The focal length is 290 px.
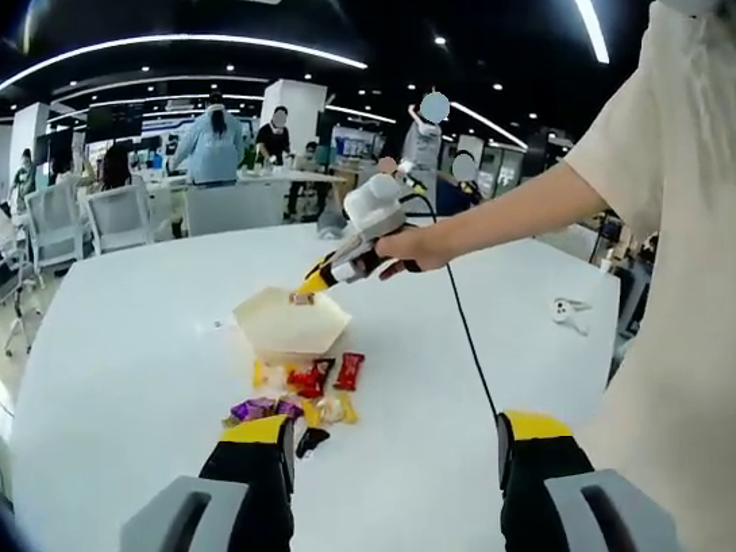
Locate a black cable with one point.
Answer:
(471,346)

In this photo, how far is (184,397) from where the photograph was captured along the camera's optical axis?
1.040 feet

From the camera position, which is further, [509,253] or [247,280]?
[509,253]

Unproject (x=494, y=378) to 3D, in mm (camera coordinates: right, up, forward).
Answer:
(219, -179, 442)

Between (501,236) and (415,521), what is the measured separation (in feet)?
1.096

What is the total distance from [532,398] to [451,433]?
0.179 metres

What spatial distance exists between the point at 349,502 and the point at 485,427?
22.0cm

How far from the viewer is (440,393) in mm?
404

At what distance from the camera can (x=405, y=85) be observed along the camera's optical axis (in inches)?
185.02

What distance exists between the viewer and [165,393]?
0.312 m

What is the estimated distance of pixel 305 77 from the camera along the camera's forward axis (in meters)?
4.567

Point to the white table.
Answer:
[126, 382]

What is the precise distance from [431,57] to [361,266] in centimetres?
460.4

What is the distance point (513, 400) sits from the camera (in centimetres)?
39.3

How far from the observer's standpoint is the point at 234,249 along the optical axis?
0.838 m

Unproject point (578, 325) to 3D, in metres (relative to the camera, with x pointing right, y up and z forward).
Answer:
(0.580, -0.136, 0.628)

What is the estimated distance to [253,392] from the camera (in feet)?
1.180

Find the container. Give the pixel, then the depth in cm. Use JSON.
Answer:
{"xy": [288, 325], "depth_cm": 50.6}

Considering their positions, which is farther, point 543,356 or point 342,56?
point 342,56

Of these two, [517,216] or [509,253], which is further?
[509,253]
